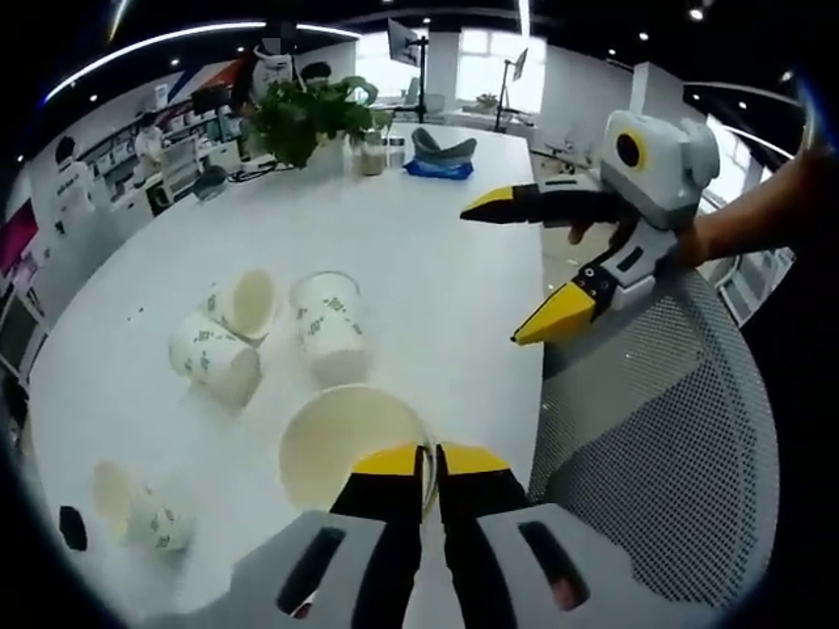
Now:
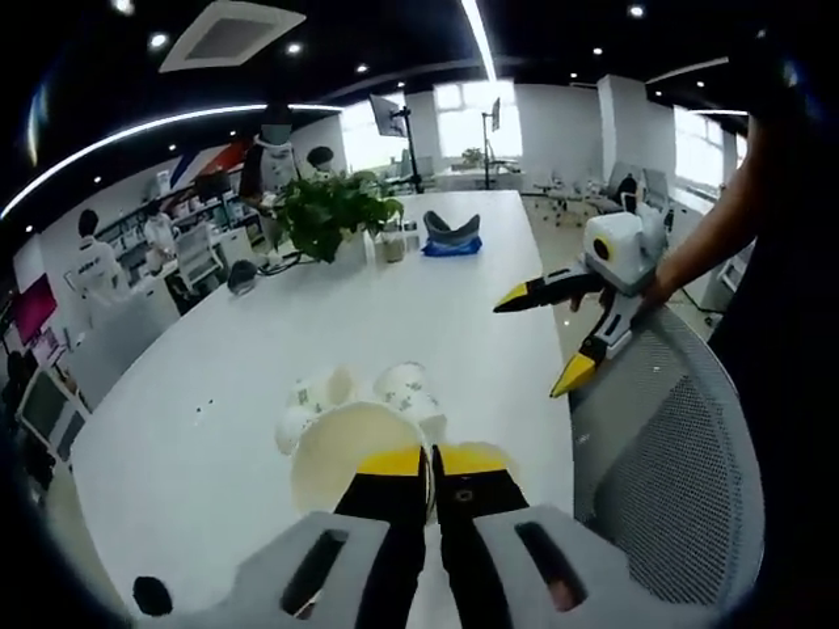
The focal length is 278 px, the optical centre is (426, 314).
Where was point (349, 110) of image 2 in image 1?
[366, 38]
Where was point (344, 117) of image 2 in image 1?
[360, 45]
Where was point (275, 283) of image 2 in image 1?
[244, 190]
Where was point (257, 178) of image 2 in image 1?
[248, 88]
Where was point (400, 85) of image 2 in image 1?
[425, 21]
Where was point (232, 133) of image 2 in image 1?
[240, 49]
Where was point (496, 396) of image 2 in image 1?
[448, 338]
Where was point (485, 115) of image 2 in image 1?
[508, 63]
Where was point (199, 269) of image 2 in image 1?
[183, 181]
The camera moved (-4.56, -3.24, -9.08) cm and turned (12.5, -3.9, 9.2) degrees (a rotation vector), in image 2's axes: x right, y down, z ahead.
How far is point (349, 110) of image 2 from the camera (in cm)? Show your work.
In image 1: (366, 38)
Lens distortion: too large to triangulate
Depth by eye ≈ 441.5 cm
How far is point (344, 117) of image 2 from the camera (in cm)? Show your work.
In image 1: (360, 45)
Lens distortion: too large to triangulate
Depth by eye ≈ 450.7 cm
